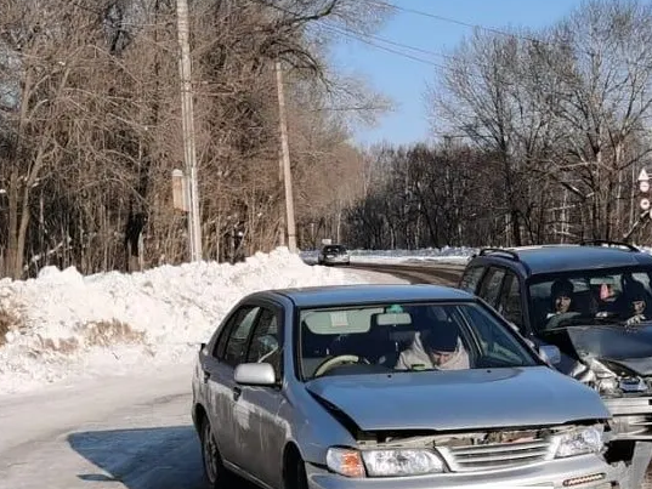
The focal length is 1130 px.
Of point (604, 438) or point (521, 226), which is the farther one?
point (521, 226)

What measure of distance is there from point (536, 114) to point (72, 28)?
1670 inches

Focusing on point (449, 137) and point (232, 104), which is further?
point (449, 137)

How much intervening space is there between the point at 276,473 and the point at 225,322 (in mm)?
2328

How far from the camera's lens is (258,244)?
1983 inches

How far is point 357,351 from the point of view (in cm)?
681

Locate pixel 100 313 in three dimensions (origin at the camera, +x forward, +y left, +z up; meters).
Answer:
(19.21, 3.75, -1.16)

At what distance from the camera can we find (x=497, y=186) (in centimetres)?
7362

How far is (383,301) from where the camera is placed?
716 cm

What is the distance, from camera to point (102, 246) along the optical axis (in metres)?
36.7

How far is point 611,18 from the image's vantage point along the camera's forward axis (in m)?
60.5

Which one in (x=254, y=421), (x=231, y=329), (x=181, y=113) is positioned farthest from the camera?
(x=181, y=113)

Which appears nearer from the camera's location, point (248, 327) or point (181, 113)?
point (248, 327)

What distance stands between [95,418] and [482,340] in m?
6.53

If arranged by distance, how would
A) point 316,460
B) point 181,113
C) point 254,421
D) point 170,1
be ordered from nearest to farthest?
point 316,460
point 254,421
point 181,113
point 170,1

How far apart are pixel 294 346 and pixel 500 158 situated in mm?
64000

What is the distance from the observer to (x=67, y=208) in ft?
117

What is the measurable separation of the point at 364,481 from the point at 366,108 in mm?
39059

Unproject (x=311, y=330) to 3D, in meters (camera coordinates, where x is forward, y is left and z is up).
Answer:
(6.94, 0.09, -0.53)

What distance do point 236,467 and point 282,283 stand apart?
77.2 feet

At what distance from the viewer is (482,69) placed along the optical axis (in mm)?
66696

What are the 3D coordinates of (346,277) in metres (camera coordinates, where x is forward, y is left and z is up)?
(39.55, -0.73, -1.15)

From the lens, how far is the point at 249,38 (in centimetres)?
4023
